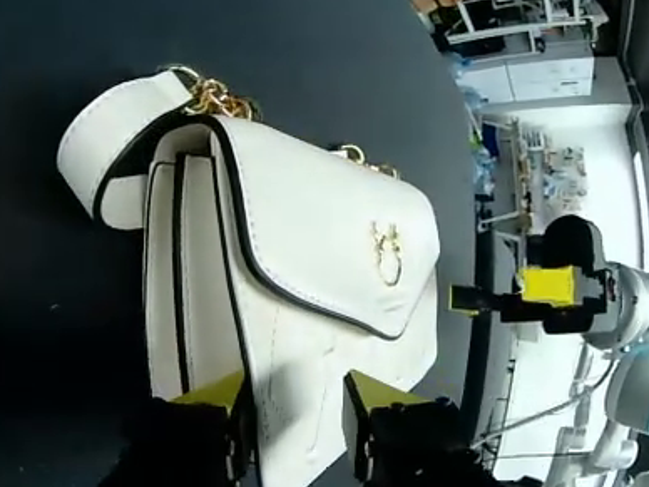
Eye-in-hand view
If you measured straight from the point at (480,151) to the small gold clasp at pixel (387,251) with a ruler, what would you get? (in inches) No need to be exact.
166 in
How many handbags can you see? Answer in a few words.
One handbag
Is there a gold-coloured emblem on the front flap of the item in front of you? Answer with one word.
Yes
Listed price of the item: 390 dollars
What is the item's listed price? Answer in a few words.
390 dollars
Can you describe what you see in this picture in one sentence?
A white handbag with gold-coloured hardware and black edging lies on a dark surface in front of my gripper, with a robot arm and a cluttered workspace in the background.
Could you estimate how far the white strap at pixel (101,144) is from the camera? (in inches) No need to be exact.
3 in
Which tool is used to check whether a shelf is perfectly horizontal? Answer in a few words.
A spirit level
